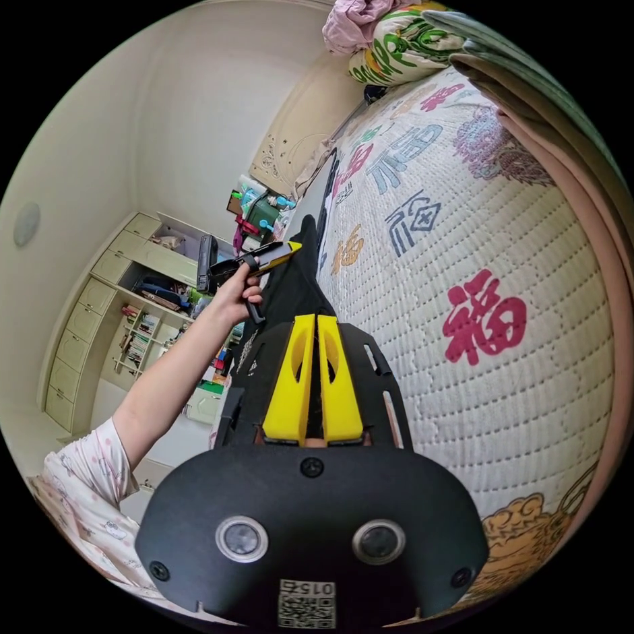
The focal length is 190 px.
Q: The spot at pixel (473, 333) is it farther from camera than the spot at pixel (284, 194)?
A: no
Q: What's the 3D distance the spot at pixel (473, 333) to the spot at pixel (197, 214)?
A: 3.240 m
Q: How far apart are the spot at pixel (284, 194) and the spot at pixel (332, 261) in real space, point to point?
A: 2.015 m
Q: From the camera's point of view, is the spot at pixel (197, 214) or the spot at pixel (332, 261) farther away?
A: the spot at pixel (197, 214)
